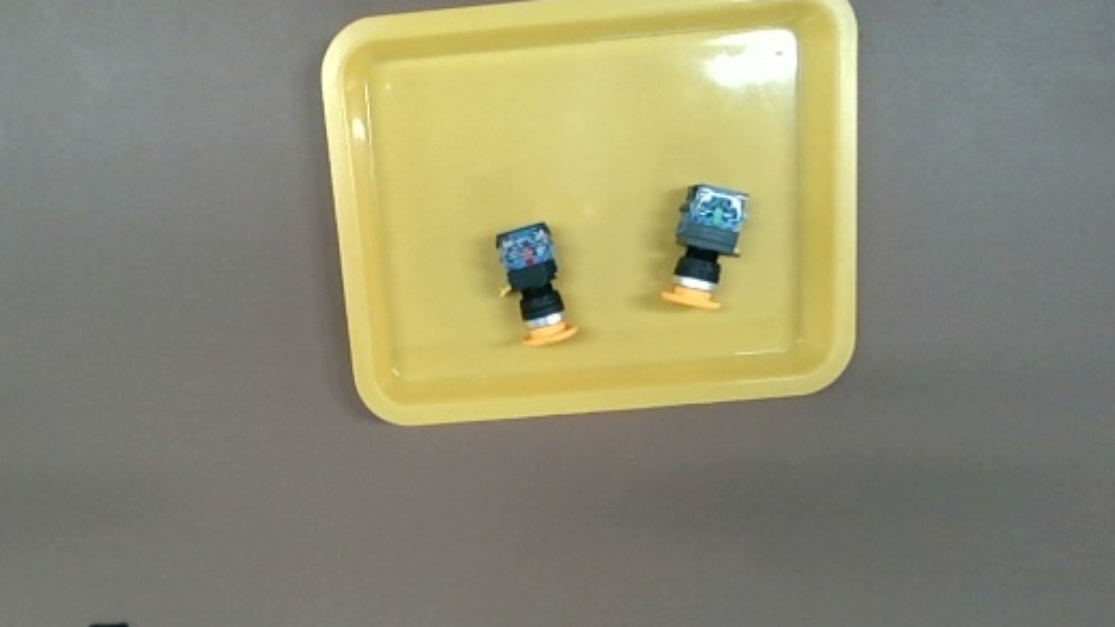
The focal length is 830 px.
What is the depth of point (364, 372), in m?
0.564
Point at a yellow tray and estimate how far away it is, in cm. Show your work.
Pixel: (435, 172)
Endpoints: (337, 227), (855, 181)
Span in pixels = sqrt((855 - 337)^2 + (227 - 181)^2) = 520 px
True span ≈ 33.6 cm
Distance = focal length * true span / span in pixels = 830 * 33.6 / 520 = 53.6 cm
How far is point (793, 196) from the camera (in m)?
0.554
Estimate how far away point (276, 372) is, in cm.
58.7
